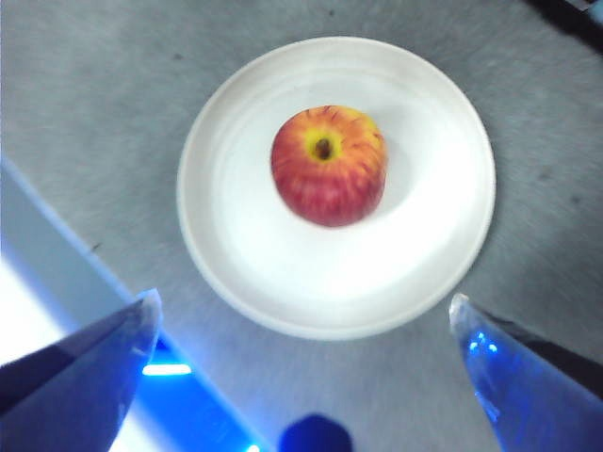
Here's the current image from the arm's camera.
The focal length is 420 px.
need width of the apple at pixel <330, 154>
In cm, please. about 6.4 centimeters
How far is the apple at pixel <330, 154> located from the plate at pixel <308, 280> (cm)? about 9.2 centimeters
